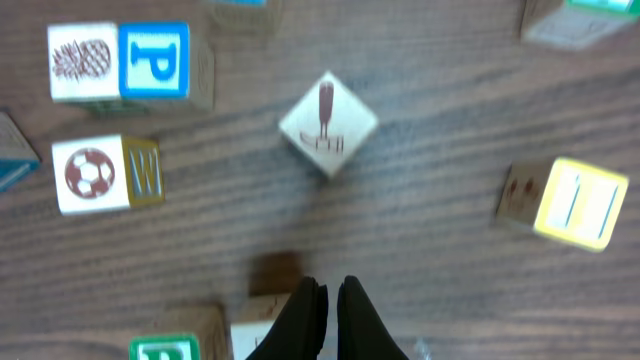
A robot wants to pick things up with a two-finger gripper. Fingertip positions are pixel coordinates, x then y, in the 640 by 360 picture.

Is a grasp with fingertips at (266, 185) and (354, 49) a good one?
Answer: Yes

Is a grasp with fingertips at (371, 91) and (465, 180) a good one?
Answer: No

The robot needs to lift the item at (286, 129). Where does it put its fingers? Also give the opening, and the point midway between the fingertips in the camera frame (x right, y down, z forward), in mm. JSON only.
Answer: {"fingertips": [[289, 93], [370, 170]], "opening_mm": 53, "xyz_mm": [4, -23, 152]}

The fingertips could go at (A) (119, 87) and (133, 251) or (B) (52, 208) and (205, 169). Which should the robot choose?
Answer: B

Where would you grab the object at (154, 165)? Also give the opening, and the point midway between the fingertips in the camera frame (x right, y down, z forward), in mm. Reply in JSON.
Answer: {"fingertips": [[49, 154], [205, 185]], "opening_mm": 80, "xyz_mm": [-94, -6, 156]}

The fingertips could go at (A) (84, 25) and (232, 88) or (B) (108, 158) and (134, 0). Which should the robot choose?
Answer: A

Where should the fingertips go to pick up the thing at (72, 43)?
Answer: [[176, 152], [195, 4]]

